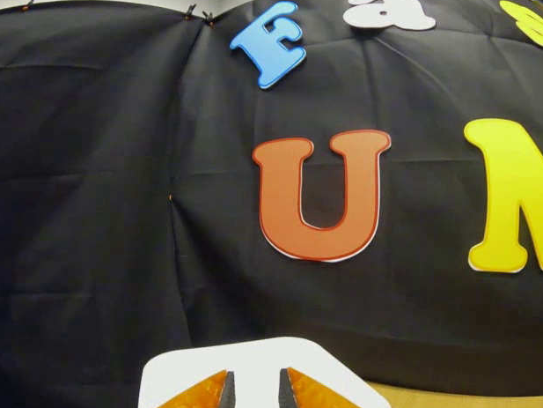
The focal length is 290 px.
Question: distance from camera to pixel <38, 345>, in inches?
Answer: 19.5 in

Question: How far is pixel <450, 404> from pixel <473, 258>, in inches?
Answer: 14.4 in

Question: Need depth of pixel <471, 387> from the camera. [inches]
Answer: 13.6 in

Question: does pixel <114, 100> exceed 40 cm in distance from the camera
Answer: yes

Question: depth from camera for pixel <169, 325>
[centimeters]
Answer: 71.9 cm

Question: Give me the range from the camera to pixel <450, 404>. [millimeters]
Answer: 358 mm

